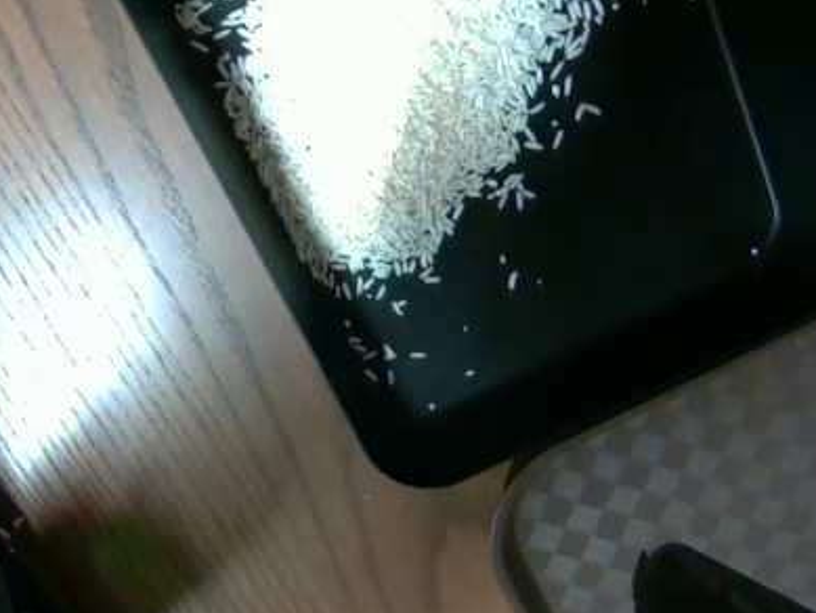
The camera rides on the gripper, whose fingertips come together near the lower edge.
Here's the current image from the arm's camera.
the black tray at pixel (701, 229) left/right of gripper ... Right
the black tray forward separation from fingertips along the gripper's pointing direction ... 175 mm
